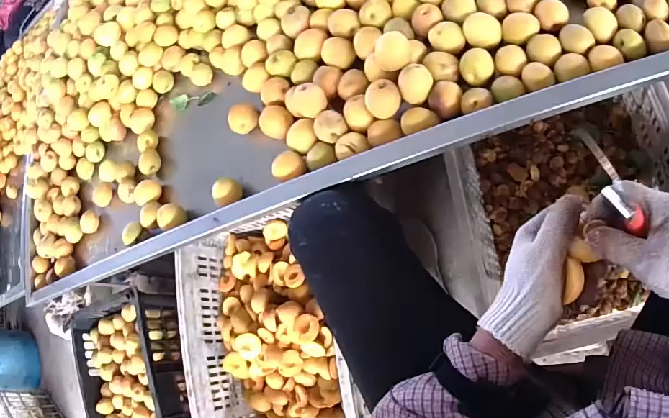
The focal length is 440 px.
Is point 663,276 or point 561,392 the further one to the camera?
point 561,392

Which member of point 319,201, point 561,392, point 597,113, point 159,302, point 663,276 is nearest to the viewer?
point 663,276

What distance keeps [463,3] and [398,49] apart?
4.31 inches

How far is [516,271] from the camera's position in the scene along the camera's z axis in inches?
13.55

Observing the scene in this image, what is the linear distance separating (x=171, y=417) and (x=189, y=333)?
0.21 metres

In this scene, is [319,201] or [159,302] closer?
[319,201]

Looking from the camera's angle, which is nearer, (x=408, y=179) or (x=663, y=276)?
(x=663, y=276)

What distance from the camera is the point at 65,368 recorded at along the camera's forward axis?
4.657 feet

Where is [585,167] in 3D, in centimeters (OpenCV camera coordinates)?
(43.8, -7.4, 68.7)

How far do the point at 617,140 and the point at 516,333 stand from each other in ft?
1.79

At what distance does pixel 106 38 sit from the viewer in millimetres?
760

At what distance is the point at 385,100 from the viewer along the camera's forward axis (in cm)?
49.8

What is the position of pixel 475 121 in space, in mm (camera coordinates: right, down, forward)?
(147, -93, 442)

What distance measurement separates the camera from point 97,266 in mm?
672

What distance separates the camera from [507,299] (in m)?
0.34

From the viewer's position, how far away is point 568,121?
2.404ft

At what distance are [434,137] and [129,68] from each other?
1.956ft

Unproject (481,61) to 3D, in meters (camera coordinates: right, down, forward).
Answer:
(0.167, -0.172, 0.472)

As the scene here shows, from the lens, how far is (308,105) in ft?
1.80

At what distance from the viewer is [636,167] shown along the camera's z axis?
2.087 ft

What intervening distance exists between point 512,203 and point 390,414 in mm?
509

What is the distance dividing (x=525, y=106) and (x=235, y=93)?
1.515 feet

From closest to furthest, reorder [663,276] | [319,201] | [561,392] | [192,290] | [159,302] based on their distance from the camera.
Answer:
[663,276] → [561,392] → [319,201] → [192,290] → [159,302]
